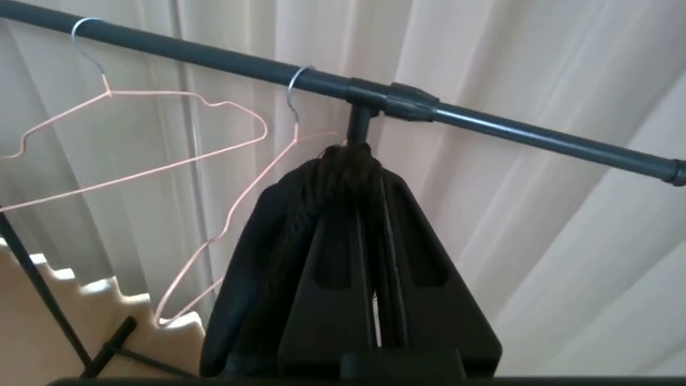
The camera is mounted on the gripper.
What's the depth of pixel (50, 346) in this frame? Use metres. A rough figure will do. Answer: Somewhere near 1.23m.
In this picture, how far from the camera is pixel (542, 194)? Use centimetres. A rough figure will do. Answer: Maybe 65cm.
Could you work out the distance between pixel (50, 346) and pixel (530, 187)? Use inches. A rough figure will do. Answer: Roughly 63in.
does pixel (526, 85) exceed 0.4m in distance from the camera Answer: yes
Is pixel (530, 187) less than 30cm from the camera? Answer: no
